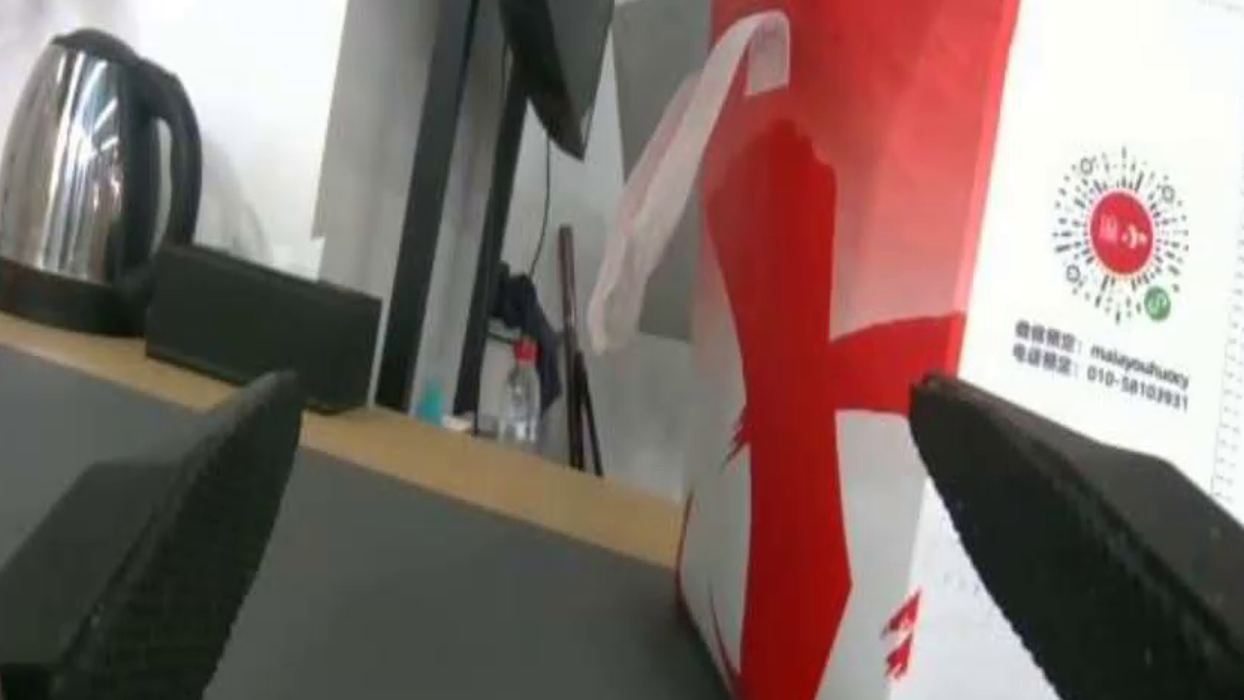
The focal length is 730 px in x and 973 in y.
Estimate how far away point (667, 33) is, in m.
1.672
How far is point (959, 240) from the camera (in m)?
0.279
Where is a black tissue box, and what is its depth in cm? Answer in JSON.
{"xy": [231, 319], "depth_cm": 76.6}
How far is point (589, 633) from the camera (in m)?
0.461
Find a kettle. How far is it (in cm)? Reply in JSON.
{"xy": [77, 232], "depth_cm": 77.2}
